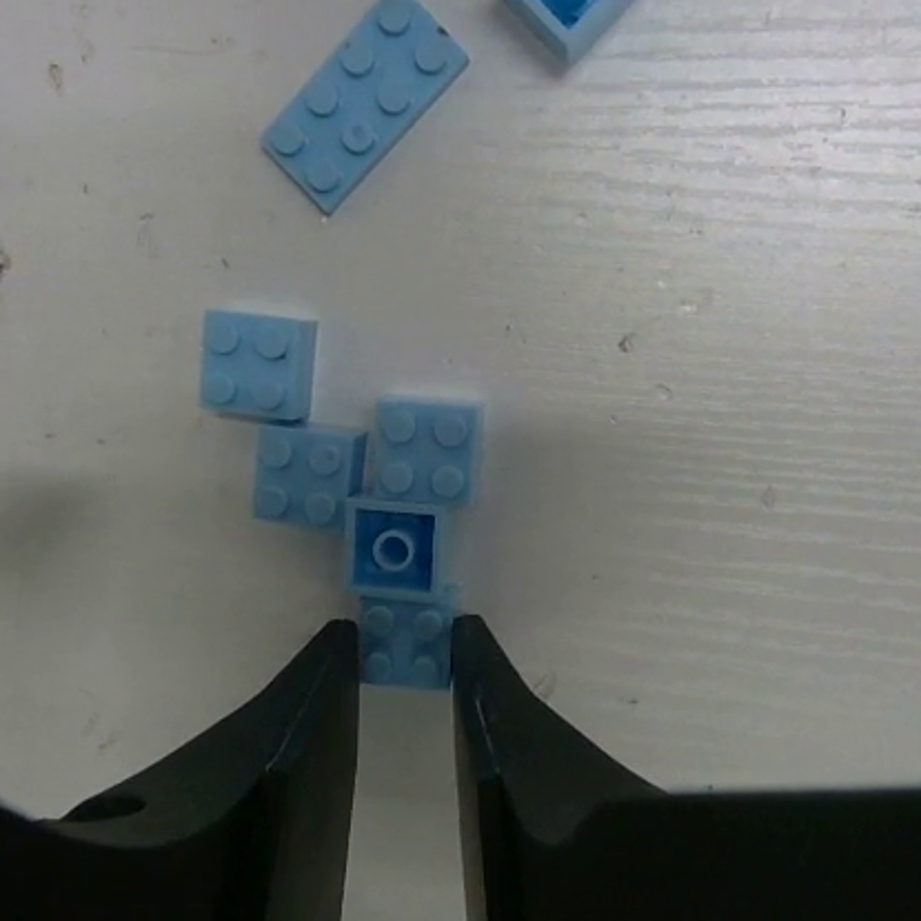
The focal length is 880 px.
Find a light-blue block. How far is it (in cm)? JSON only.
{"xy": [400, 61], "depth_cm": 13.3}
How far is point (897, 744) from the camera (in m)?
0.145
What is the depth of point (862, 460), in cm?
13.7
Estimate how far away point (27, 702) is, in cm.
17.0
